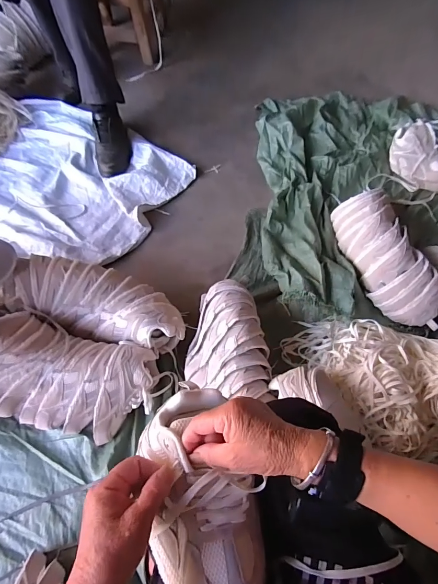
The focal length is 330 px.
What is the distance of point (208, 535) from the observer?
30.2 centimetres

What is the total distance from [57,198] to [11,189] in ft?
0.533

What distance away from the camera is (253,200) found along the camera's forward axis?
1.186 metres

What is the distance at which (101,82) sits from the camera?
49.79 inches

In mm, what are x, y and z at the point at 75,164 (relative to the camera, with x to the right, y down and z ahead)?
(-473, -403, 1329)

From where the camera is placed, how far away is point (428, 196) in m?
1.160

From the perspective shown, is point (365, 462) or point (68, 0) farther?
point (68, 0)

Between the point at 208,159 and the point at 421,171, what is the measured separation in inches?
29.54

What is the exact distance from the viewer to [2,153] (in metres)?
1.409

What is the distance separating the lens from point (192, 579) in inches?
11.37

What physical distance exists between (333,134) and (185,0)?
115.3 centimetres

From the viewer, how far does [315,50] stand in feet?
5.985

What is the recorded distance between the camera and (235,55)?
1.787m

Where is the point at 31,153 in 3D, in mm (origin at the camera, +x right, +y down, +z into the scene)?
(-644, -455, 1408)

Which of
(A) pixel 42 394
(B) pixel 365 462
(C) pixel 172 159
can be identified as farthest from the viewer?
(C) pixel 172 159

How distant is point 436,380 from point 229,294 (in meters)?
0.514

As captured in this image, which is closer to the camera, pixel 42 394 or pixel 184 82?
pixel 42 394

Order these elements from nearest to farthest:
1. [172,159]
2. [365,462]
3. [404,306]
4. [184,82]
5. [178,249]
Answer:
1. [365,462]
2. [404,306]
3. [178,249]
4. [172,159]
5. [184,82]

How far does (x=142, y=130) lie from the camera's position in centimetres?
143.9

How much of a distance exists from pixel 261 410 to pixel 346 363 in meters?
0.518

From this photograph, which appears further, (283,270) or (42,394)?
(283,270)

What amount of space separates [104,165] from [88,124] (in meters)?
0.248

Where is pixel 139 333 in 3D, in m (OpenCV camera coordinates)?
(-0.173, 0.107, 0.781)
